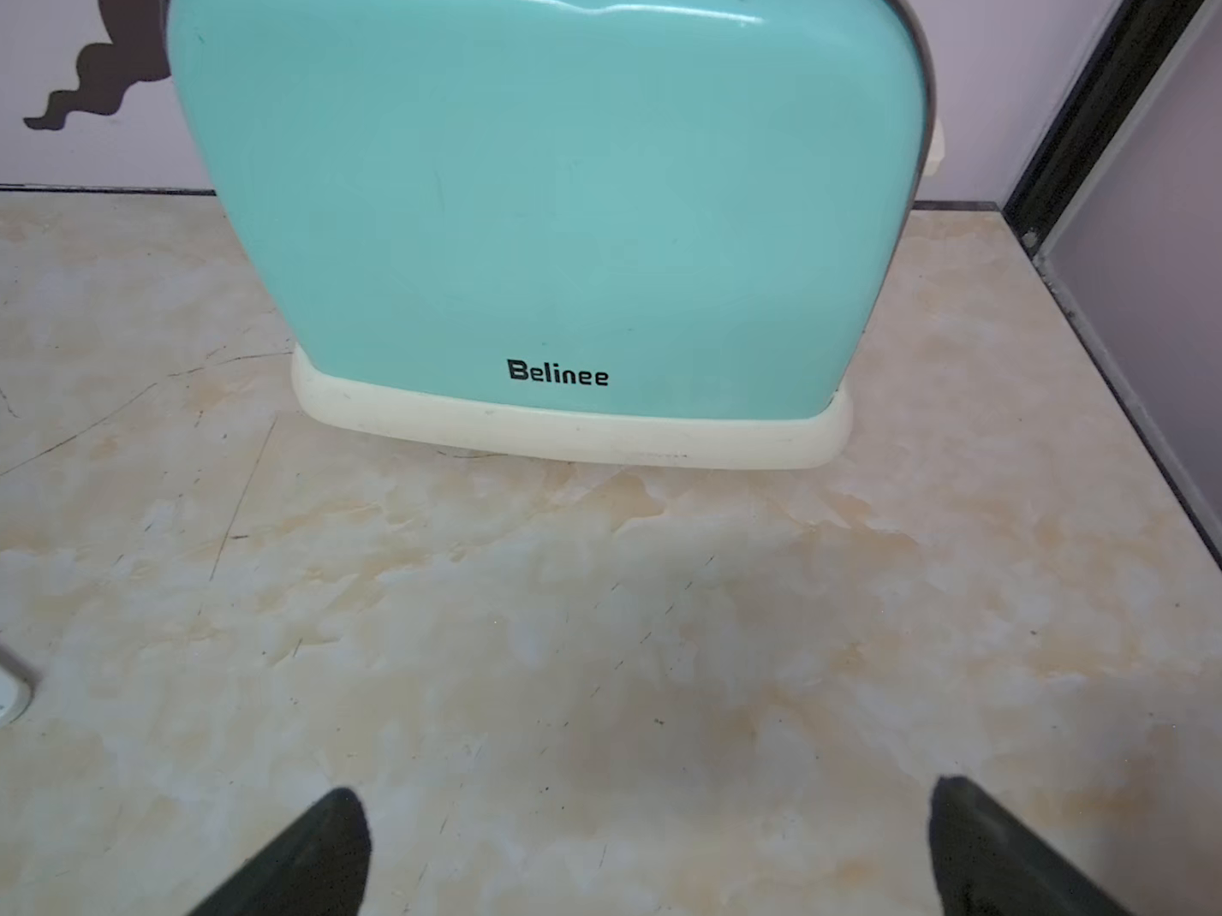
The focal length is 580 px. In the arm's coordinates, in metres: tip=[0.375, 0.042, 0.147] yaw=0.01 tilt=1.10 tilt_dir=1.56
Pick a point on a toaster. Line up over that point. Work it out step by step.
Toaster: pixel (555, 216)
Going straight down, the gripper lands at: (634, 885)
Error right in the image ≈ -0.032 m
Error up in the image ≈ 0.170 m
Image right, in the arm's axes = (cos(yaw), sin(yaw)) = (cos(0.01), sin(0.01)) = (1.000, 0.010)
Image up, in the arm's axes = (-sin(yaw), cos(yaw)) = (-0.010, 1.000)
Move = error right × image right + error up × image up = -0.032 × (1.000, 0.010) + 0.170 × (-0.010, 1.000) = (-0.034, 0.170) m
Goal = tip + move = (0.375, 0.042) + (-0.034, 0.170) = (0.341, 0.212) m
Distance to move = √((-0.034)² + 0.170²) = 0.173 m
Lined up already (within 0.02 m)? 0.173 ≥ 0.02, so no
